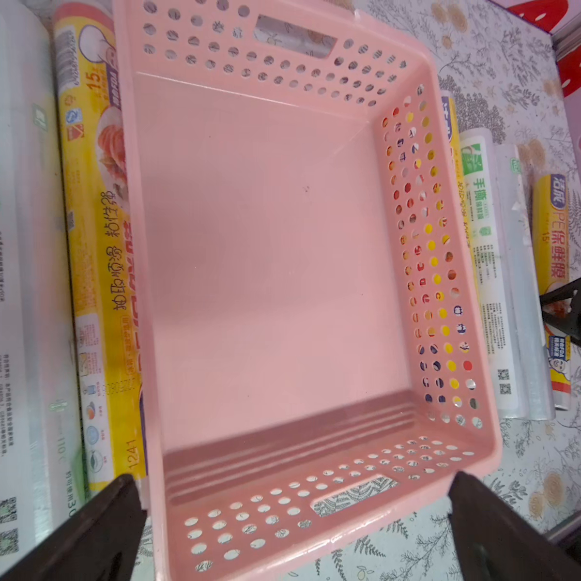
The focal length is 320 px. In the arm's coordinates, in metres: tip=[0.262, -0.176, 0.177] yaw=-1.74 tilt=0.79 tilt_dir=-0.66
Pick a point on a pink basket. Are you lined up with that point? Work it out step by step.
Pink basket: pixel (319, 412)
Going straight down, the gripper lands at: (205, 415)
Offset right in the image: about 0.096 m
Offset up in the image: about -0.003 m
Image right, in the arm's axes = (cos(yaw), sin(yaw)) = (cos(-1.74), sin(-1.74)) = (-0.168, -0.986)
Image up, in the arm's axes = (-sin(yaw), cos(yaw)) = (0.986, -0.168)
Move = offset right * image right + offset up * image up = 0.096 * (-0.168, -0.986) + (-0.003) * (0.986, -0.168) = (-0.019, -0.094) m
Goal = tip + move = (0.262, -0.176) + (-0.019, -0.094) = (0.243, -0.270) m
Distance to move = sqrt((-0.019)^2 + (-0.094)^2) = 0.096 m
Lined up (within 0.02 m)? 0.096 >= 0.02, so no
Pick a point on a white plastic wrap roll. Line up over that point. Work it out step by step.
White plastic wrap roll: pixel (13, 277)
Going straight down, the gripper lands at: (205, 415)
Offset right in the image: about -0.110 m
Offset up in the image: about 0.076 m
Image right, in the arm's axes = (cos(yaw), sin(yaw)) = (cos(-1.74), sin(-1.74)) = (-0.168, -0.986)
Image up, in the arm's axes = (-sin(yaw), cos(yaw)) = (0.986, -0.168)
Move = offset right * image right + offset up * image up = -0.110 * (-0.168, -0.986) + 0.076 * (0.986, -0.168) = (0.093, 0.096) m
Goal = tip + move = (0.262, -0.176) + (0.093, 0.096) = (0.355, -0.080) m
Distance to move = sqrt(0.093^2 + 0.096^2) = 0.134 m
Lined up to begin with (within 0.02 m)? 0.134 >= 0.02, so no
